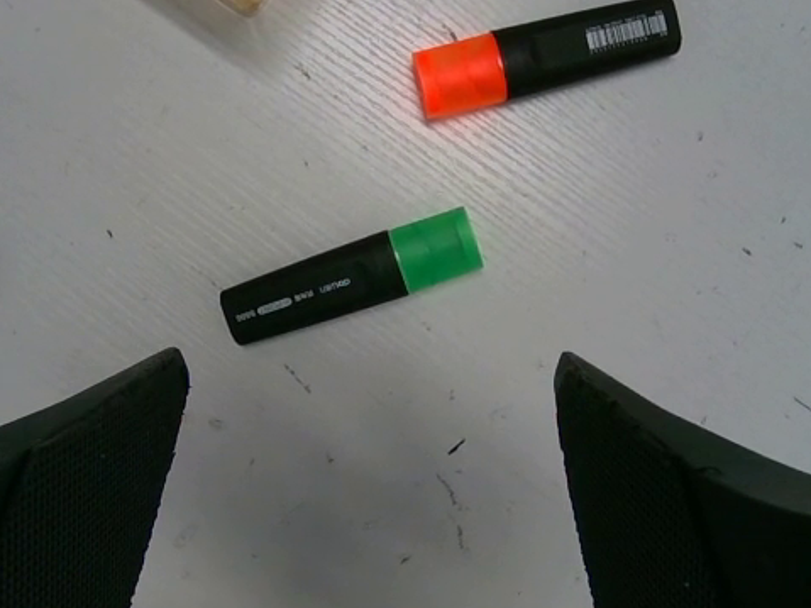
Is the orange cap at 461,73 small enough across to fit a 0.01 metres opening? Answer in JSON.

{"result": false}

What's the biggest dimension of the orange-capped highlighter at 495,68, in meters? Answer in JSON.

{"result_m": 0.103}

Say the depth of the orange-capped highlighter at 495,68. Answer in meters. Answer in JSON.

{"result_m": 0.252}

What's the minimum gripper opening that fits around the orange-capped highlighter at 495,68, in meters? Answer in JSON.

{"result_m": 0.024}

